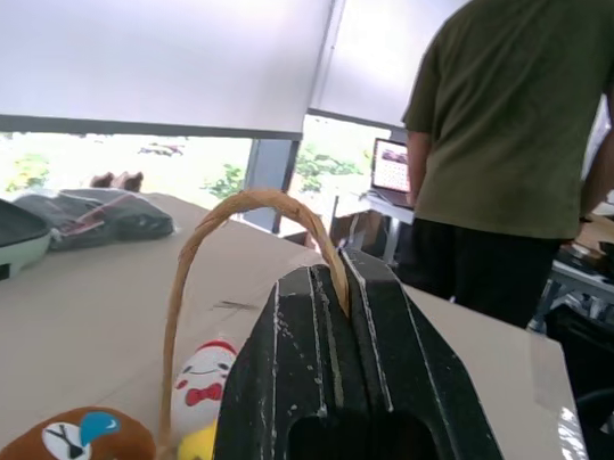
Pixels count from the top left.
At what distance from the camera does point [349, 327] appear?
7.0 centimeters

Please compute the straight-line distance between point [433, 89] and point [239, 197].
112.8 centimeters

Estimate the distance between the camera and point [455, 128].
105.3 centimeters

Find the distance between point [532, 136] and the camera.
95.8 centimeters

Who is nearer to the camera, point [360, 331] or point [288, 213]?
point [360, 331]

